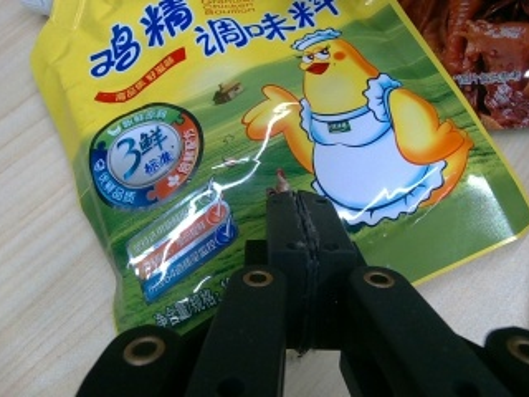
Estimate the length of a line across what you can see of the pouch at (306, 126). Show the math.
Real span ≈ 14.3 cm
Edge pixels: (75, 176), (460, 93)
Apparent span = √((460 - 75)² + (176 - 93)²) = 394 px
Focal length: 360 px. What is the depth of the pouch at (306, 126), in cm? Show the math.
Distance = focal length × real span / apparent span = 360 × 14.3 / 394 = 13.1 cm
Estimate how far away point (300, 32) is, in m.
0.138
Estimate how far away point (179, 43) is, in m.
0.139
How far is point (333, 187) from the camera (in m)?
0.110
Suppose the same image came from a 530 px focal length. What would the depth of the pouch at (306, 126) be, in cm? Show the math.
Distance = focal length × real span / apparent span = 530 × 14.3 / 394 = 19.2 cm
